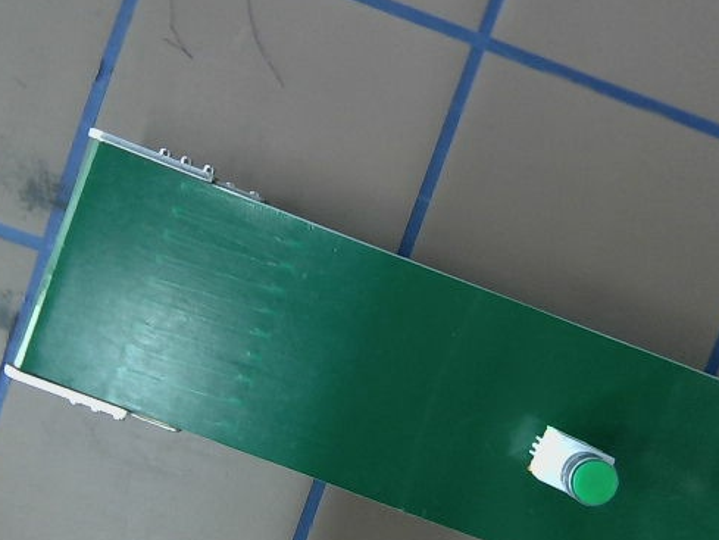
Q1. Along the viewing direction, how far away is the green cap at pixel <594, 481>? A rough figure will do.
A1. That's 37 cm.

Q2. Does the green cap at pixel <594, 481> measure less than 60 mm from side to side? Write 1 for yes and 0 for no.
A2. 1

